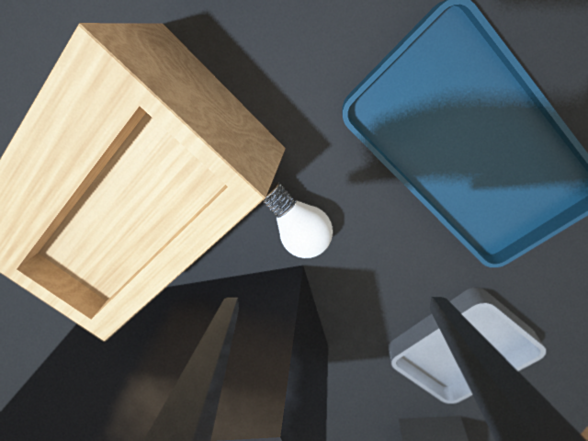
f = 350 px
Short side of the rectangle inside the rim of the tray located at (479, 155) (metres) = 0.055
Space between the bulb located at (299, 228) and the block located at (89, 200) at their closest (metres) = 0.007
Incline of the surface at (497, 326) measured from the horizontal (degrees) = 0
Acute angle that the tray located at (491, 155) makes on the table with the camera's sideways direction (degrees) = 43
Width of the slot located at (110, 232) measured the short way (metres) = 0.035
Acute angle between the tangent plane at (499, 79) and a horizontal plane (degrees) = 0
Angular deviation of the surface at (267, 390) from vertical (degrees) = 0
